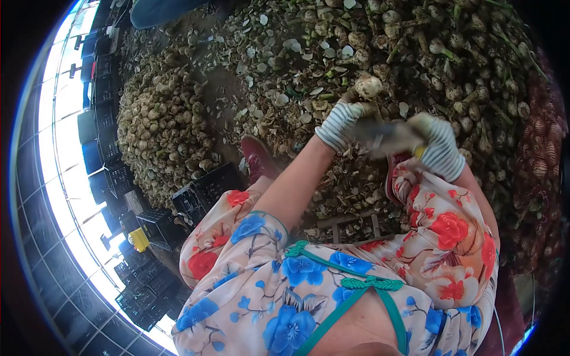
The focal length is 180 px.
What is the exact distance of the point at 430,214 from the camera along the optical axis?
0.193 meters

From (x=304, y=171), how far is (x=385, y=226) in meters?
0.446

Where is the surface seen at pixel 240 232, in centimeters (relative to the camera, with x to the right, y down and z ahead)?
(-9.1, 8.5, 27.3)

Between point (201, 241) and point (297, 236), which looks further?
point (297, 236)

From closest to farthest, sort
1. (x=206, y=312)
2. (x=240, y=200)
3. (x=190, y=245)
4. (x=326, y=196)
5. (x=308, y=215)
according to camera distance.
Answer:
(x=206, y=312), (x=190, y=245), (x=240, y=200), (x=326, y=196), (x=308, y=215)

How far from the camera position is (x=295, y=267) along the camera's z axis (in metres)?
0.205

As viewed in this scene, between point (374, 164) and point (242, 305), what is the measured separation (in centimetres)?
51.0

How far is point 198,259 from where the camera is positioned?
282 millimetres

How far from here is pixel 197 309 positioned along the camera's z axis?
12.8cm

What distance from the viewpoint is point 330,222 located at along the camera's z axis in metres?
0.650

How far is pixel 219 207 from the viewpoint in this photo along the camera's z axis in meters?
0.438

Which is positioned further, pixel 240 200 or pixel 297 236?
pixel 297 236

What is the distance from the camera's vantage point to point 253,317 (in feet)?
0.426

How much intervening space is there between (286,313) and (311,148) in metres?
0.253

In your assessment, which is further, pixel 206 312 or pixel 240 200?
pixel 240 200

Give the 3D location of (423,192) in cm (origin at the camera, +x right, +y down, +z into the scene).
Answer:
(21.4, 2.2, 25.6)

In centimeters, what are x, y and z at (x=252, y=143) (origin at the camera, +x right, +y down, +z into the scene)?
(-14.6, -11.7, 57.4)

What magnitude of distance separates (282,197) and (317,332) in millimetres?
216

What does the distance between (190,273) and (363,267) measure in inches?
11.78

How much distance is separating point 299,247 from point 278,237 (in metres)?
0.042

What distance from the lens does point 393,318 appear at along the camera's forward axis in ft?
0.407

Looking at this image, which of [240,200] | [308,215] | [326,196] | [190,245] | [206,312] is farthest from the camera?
[308,215]

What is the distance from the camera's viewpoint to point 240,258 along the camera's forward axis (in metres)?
0.214
